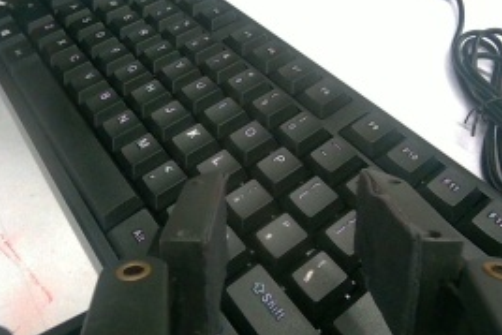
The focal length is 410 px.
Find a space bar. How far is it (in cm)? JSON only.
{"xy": [111, 199], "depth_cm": 15.4}
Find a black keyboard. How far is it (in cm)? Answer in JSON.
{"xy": [162, 92], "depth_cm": 18.5}
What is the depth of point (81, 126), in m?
0.179
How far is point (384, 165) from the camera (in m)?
0.157
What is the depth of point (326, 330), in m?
0.122
